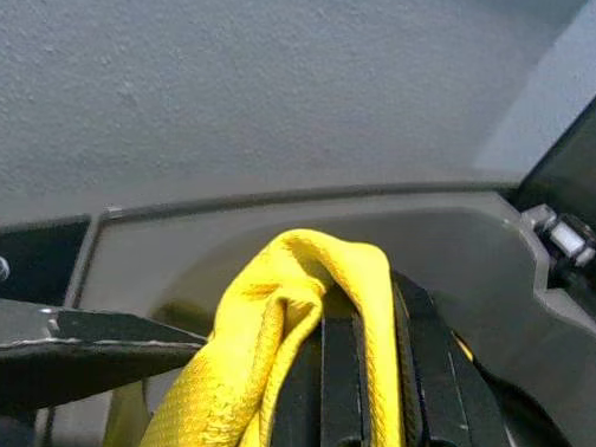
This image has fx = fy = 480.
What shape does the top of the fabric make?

It makes a rounded, folded arch that drapes down on both sides.

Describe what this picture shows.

A close view from a gripper shows bunched yellow fabric held up by dark gripper parts, with a grey panel and a pale textured surface behind it.

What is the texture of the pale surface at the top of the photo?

Slightly bumpy and grainy

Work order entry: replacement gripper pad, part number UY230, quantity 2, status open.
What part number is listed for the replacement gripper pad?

The part number listed is UY230.

Please compare the spot at pixel (238, 241) and the yellow garment near (274, 384) and say which is nearer to the camera.

The yellow garment near (274, 384) is closest.

